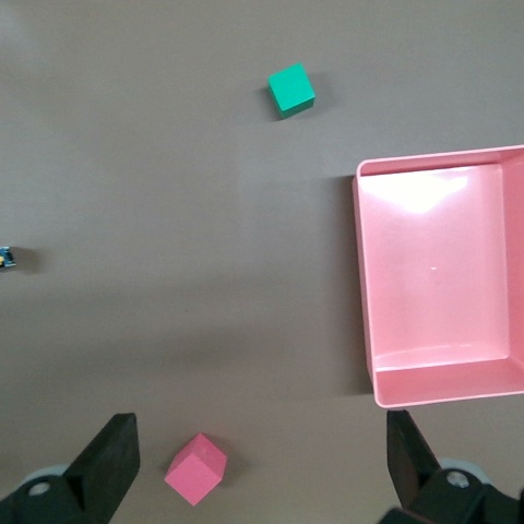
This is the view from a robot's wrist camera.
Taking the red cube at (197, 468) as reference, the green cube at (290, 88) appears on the right side in the photo.
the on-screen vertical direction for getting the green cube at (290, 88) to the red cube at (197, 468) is down
